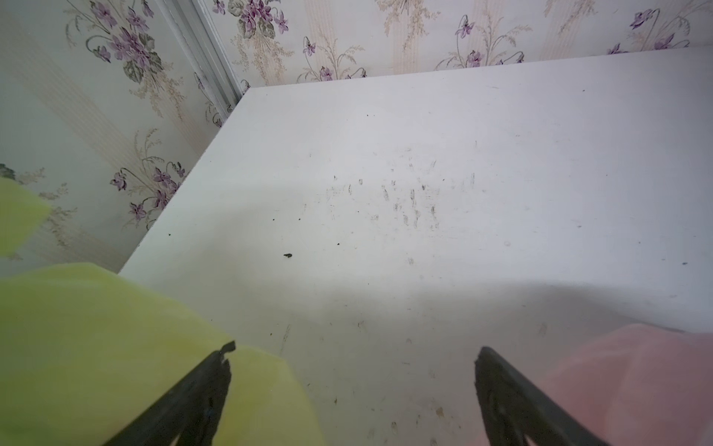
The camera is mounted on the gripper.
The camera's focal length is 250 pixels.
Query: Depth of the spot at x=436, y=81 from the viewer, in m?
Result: approx. 0.351 m
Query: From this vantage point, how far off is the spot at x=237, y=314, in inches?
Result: approx. 7.7 in
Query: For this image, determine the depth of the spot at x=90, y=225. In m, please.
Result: approx. 0.279 m
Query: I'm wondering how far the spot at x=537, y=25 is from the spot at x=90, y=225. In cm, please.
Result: approx. 59.6 cm
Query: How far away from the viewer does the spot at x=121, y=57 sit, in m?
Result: approx. 0.303 m
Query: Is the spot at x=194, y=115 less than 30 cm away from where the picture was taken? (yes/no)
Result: no
